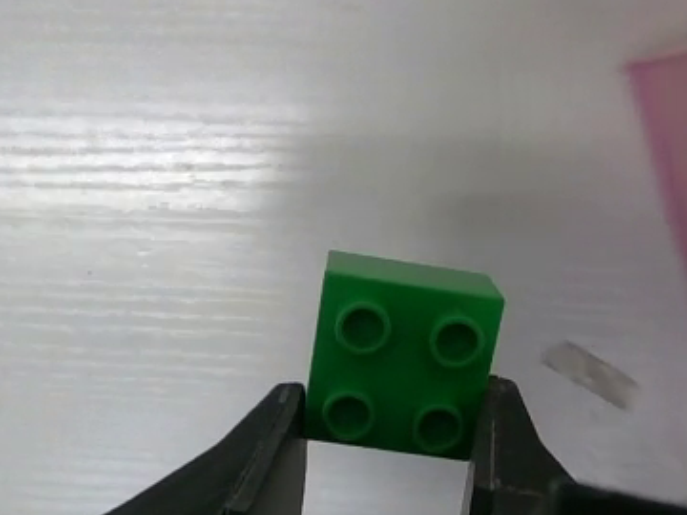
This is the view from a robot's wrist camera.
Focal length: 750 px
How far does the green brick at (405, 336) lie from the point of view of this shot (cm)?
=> 12.9 centimetres
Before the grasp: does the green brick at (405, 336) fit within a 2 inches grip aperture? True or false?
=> true
